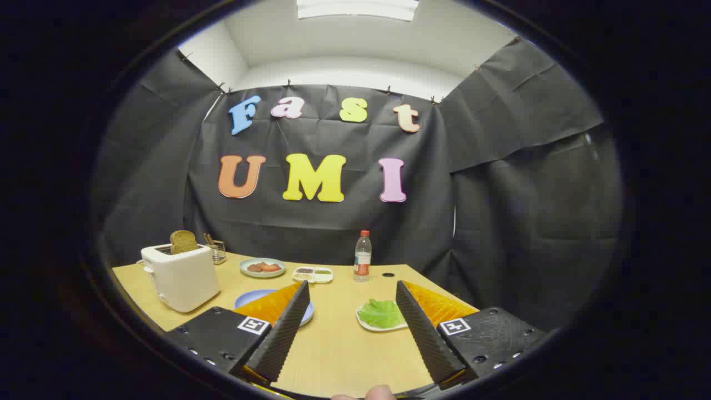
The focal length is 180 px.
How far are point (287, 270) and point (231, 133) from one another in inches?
43.67

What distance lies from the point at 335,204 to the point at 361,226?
0.212 meters

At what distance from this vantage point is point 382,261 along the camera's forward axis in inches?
41.27

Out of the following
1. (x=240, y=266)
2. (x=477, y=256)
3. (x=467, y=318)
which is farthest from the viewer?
(x=477, y=256)

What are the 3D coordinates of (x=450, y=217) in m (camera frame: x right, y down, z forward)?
(0.599, 0.111, 1.095)

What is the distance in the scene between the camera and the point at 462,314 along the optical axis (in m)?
0.072

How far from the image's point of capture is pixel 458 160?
1.054m

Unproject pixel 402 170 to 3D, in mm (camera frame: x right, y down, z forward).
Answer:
(265, -241, 1108)

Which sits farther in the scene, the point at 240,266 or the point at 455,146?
the point at 455,146

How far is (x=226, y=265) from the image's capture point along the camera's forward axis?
1.888ft

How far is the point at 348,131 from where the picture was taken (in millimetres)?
1088

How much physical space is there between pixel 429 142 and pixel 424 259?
0.929 m

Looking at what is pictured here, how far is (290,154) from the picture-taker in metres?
1.007

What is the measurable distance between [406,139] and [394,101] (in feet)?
1.332

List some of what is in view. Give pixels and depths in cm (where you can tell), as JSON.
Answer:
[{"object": "pale green plate", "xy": [262, 268], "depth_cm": 60.5}, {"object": "white toaster", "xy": [180, 276]}, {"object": "clear plastic bottle", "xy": [362, 256]}, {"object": "wooden table", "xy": [339, 355]}, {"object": "small wire rack", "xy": [216, 250]}, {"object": "person", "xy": [380, 393]}]

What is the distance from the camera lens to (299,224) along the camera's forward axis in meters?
0.968

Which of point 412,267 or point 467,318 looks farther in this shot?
point 412,267

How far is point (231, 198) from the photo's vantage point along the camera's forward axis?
880mm
